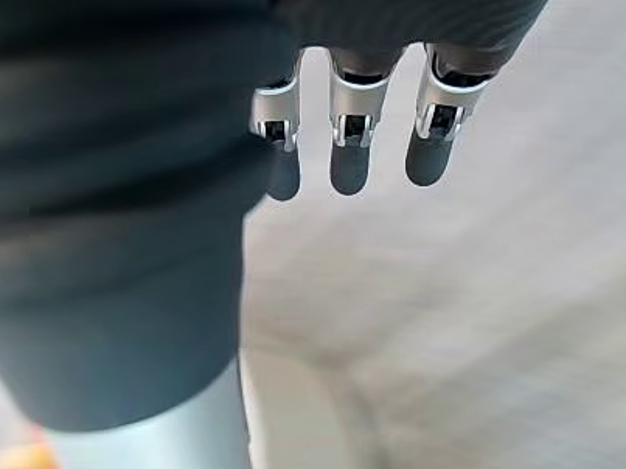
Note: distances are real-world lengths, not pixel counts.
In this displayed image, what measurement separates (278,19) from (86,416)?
6.1 cm

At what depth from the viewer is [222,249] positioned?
0.216 feet

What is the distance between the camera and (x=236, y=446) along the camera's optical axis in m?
0.083

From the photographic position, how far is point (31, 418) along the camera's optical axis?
0.070 meters

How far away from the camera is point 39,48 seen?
0.045 m

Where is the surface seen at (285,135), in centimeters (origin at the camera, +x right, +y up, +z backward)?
(-1.0, 3.4, -16.2)

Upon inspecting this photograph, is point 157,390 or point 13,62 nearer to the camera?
point 13,62

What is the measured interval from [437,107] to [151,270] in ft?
0.364

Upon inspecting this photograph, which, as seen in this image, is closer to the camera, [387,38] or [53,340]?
[53,340]

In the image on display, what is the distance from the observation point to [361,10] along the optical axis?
0.254 ft

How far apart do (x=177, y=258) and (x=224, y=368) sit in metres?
0.023

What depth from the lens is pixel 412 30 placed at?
82 millimetres

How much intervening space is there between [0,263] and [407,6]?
70mm

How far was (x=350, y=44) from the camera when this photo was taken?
0.090m

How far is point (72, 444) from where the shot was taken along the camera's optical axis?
0.070m

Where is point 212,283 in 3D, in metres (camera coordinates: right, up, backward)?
(-0.014, -0.007, -0.067)

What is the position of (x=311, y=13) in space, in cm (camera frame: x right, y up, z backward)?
(0.0, 3.7, -7.9)

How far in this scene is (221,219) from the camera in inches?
2.47
